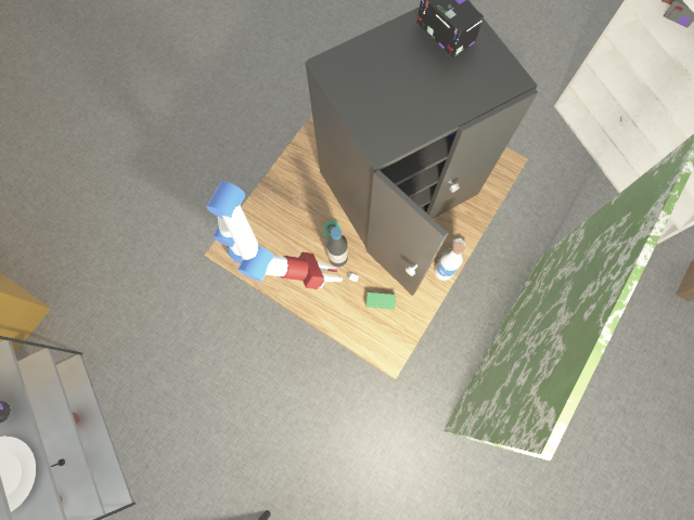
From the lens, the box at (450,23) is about 104cm away.
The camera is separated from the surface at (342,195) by 147cm.
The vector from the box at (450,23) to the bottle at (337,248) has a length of 63cm.
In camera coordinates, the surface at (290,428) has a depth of 198cm.
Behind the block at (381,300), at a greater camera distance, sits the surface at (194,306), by 67cm.
